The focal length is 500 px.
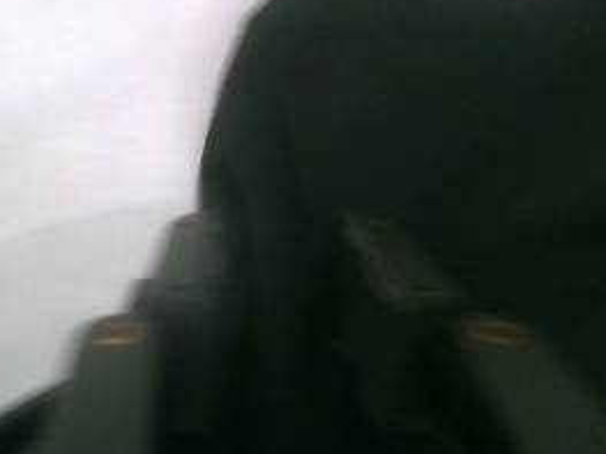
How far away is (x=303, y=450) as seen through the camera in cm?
8.8

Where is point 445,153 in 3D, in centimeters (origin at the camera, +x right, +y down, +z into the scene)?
(2.9, -1.5, 10.8)

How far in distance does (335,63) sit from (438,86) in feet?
0.076

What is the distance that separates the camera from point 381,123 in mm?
106

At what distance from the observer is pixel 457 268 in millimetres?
104

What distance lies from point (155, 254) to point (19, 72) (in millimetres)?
54

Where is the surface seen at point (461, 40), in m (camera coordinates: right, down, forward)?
(0.035, -0.042, 0.118)

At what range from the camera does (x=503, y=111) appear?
4.56 inches

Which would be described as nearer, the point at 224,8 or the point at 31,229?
the point at 31,229

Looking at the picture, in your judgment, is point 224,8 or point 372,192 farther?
point 224,8

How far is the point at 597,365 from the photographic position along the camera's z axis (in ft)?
0.354

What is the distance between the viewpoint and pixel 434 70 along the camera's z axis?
114 mm

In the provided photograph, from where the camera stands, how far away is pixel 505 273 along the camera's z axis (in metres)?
0.107

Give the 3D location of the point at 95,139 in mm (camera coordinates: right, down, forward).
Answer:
(-47, -20, 109)

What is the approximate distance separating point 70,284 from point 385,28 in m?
0.088

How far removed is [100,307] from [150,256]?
0.015 metres

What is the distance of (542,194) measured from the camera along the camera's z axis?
11.2 centimetres

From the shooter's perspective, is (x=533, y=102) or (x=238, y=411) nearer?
(x=238, y=411)

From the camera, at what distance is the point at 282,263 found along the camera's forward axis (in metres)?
0.095

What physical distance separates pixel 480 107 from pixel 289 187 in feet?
0.155

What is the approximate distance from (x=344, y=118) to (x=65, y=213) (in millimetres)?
63
